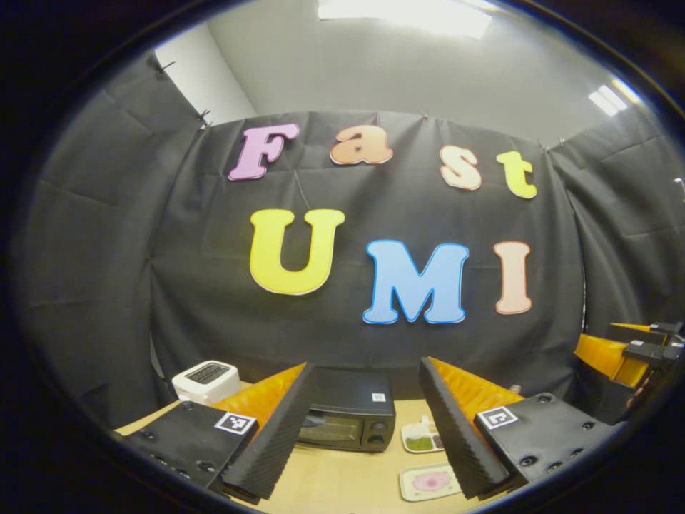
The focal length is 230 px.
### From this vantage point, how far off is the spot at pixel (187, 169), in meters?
0.853m.

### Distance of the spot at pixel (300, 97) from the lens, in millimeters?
1870mm.

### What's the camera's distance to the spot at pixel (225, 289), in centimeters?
77.6cm.

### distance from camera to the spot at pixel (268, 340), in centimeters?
74.5cm.

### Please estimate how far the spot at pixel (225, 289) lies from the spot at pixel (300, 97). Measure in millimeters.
2367mm.

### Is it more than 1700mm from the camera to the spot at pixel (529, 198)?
No.

